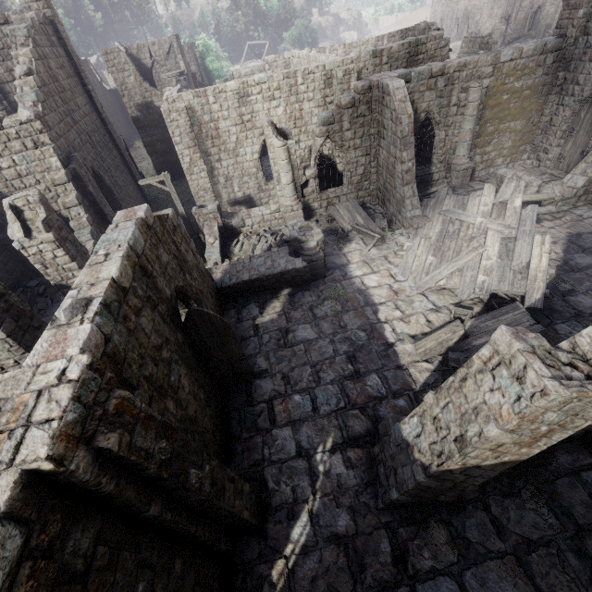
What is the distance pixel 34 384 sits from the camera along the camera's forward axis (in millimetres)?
3418

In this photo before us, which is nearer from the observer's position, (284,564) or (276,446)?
(284,564)

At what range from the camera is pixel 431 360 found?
955cm

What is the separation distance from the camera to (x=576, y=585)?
564cm

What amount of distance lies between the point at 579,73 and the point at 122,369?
897 inches

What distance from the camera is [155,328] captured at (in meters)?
6.11

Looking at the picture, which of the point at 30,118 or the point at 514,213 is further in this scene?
the point at 30,118

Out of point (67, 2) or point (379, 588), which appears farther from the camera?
point (67, 2)

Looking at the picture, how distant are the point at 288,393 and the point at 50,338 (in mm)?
6775

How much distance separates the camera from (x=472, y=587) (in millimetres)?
5816

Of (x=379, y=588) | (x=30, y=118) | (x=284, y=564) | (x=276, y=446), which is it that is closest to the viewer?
(x=379, y=588)

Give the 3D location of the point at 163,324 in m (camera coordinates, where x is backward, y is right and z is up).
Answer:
(-6.51, -2.92, -0.62)

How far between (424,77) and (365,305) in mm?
11601

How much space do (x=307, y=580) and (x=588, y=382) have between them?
21.4ft

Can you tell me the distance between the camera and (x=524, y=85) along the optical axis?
1527cm

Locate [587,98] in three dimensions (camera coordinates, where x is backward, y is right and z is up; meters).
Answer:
(-14.55, 14.35, 9.71)

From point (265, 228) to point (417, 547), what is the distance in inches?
601

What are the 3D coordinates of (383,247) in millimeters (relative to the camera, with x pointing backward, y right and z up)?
(-14352, 4238, 2355)

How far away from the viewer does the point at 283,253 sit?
12.7 metres

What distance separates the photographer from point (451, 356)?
29.5 feet

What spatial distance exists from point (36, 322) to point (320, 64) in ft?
58.7

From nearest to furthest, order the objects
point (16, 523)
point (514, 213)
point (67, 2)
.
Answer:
1. point (16, 523)
2. point (514, 213)
3. point (67, 2)

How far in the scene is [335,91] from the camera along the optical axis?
17.0 metres
